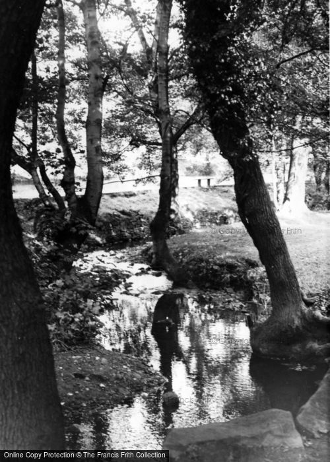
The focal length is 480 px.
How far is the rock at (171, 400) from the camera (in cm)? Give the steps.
Opposite edges: (171, 391), (171, 409)
Physical size ≈ 25.1 cm
Apparent size = 409 - 391 = 18 px
Depth = focal length * physical size / apparent size = 480 * 25.1 / 18 = 669.3 cm
